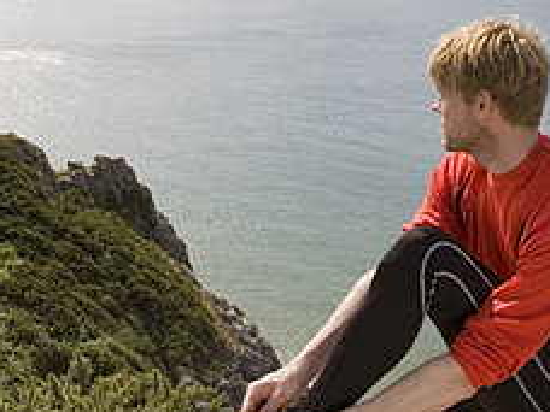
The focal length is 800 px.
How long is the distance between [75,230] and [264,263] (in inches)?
545

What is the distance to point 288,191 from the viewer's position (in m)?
54.8

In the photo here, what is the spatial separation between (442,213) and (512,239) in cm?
51

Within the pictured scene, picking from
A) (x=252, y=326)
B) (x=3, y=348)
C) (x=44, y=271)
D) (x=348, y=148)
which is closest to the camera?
(x=3, y=348)

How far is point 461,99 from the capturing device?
3.89 meters

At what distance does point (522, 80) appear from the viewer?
3737 mm

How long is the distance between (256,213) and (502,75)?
47594mm

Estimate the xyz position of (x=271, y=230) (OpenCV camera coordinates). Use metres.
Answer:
(-0.35, 1.34, 48.24)

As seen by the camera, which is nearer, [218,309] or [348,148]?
[218,309]

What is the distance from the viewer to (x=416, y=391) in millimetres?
3792

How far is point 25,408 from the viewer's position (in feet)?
28.0

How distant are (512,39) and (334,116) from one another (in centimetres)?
7252

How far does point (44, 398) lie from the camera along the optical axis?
854 cm

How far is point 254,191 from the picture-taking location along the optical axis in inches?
2184

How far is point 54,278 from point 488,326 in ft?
86.9

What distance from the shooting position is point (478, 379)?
3743 millimetres

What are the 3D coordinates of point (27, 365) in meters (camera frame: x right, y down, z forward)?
(-7.26, 4.65, 23.39)

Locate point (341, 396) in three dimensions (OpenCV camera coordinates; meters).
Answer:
(0.29, 0.89, 4.03)

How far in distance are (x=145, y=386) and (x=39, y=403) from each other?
1.51 meters

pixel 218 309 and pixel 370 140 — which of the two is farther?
pixel 370 140

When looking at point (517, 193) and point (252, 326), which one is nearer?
point (517, 193)

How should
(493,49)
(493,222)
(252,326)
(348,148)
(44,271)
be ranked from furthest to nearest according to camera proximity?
(348,148)
(252,326)
(44,271)
(493,222)
(493,49)

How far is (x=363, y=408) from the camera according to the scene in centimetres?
382
